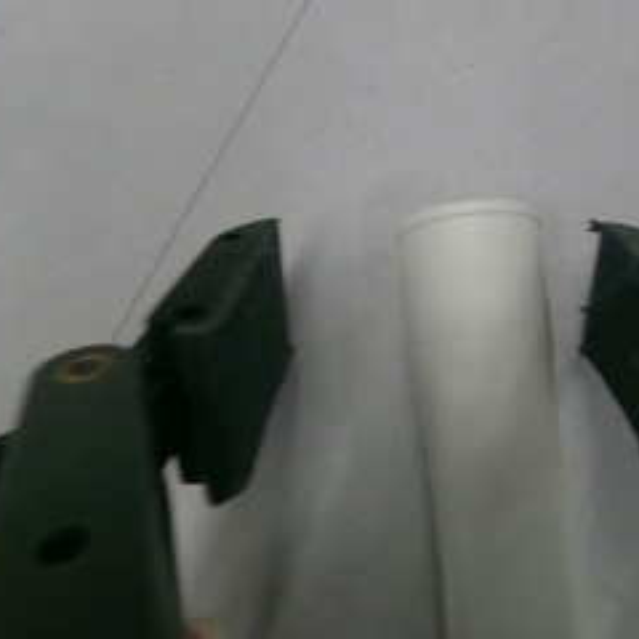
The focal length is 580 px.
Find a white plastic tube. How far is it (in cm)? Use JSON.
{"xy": [475, 299], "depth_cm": 8.7}
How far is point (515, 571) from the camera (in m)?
0.083
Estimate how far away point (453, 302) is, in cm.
8.8
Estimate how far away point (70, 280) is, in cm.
10.9
